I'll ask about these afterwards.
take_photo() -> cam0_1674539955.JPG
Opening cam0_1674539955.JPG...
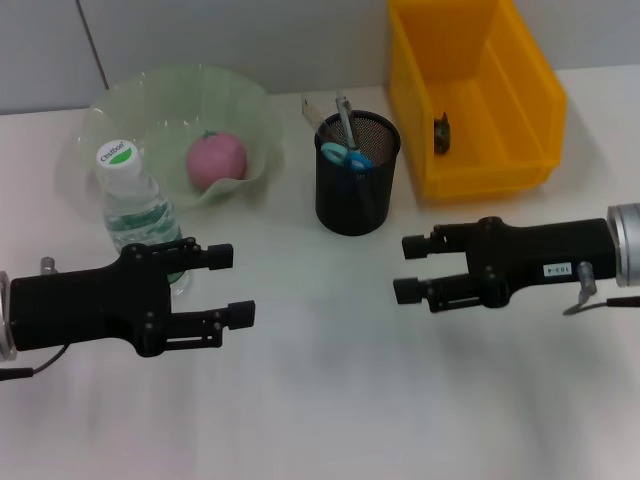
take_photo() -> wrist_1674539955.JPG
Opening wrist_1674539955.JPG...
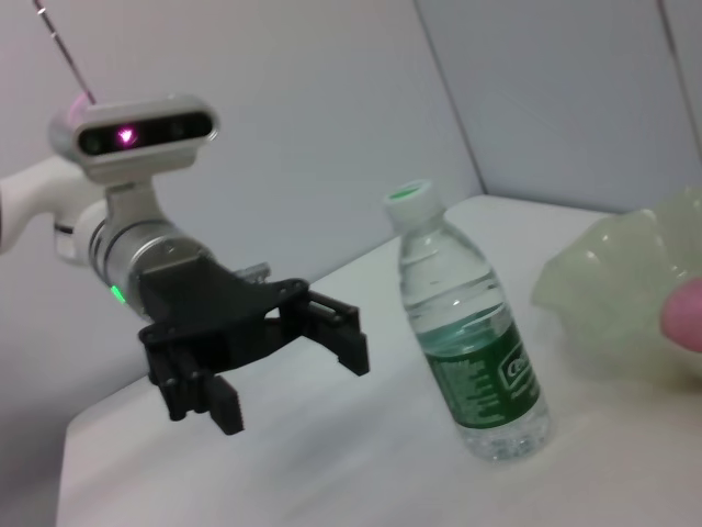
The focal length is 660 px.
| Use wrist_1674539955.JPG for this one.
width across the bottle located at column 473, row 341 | 5.8 centimeters |
